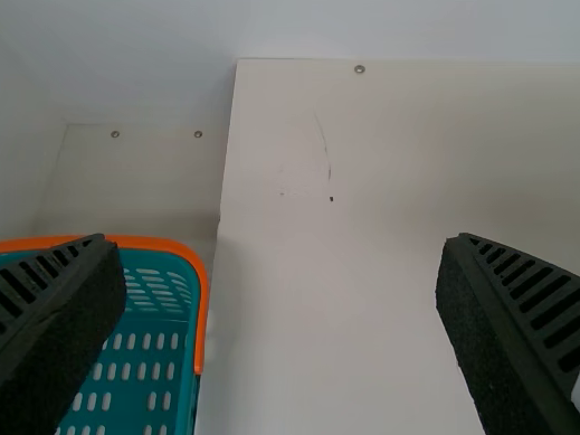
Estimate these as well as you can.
Q1. Check whether the distance from the camera to the teal basket at pixel (155, 243) is below 1000mm. (yes/no)
A1. yes

Q2. Check whether the distance from the camera to point (312, 199) is below 1000mm. (yes/no)
A2. yes

Q3. Check whether the distance from the camera to point (392, 77) is below 300mm. (yes/no)
A3. no

Q4. Check whether the distance from the camera to point (197, 410) is below 200mm. (yes/no)
A4. no

Q5. Check whether the distance from the camera to point (240, 74) is below 800mm. (yes/no)
A5. yes

Q6. Check whether the distance from the camera to point (150, 117) is below 1000mm. (yes/no)
A6. yes

